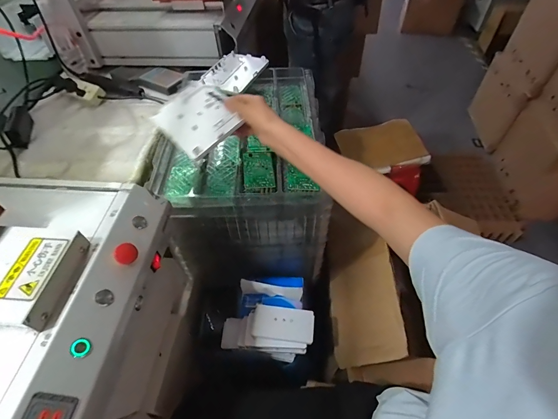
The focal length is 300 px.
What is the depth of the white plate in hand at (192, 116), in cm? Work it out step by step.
Edge pixels: (173, 142), (232, 92)
True span: about 14.8 cm
Span in pixels = sqrt((232 - 173)^2 + (142 - 92)^2) = 77 px
Depth = focal length * true span / span in pixels = 300 * 14.8 / 77 = 57.7 cm
